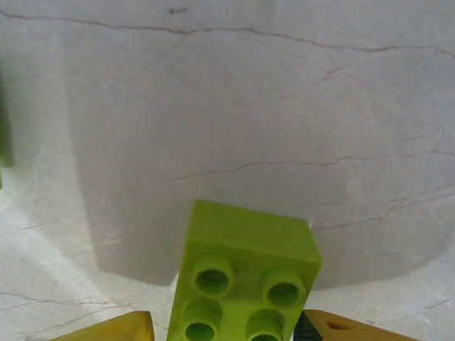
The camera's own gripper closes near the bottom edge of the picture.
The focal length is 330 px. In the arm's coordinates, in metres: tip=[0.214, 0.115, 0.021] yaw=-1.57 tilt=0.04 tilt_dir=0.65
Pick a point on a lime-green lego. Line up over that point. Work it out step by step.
Lime-green lego: at (252, 263)
Where the gripper would land: (224, 328)
Gap right in the image ≈ 0.006 m
Gap up in the image ≈ 0.027 m
Image right, in the arm's axes = (cos(yaw), sin(yaw)) = (cos(-1.57), sin(-1.57)) = (0.001, -1.000)
Image up, in the arm's axes = (-sin(yaw), cos(yaw)) = (1.000, 0.001)
Move = gap right * image right + gap up * image up = 0.006 * (0.001, -1.000) + 0.027 * (1.000, 0.001) = (0.027, -0.006) m
New position = tip + move = (0.214, 0.115) + (0.027, -0.006) = (0.241, 0.109) m
Length of the move = sqrt(0.027^2 + (-0.006)^2) = 0.028 m
Already lined up (within 0.02 m)? 0.028 >= 0.02, so no
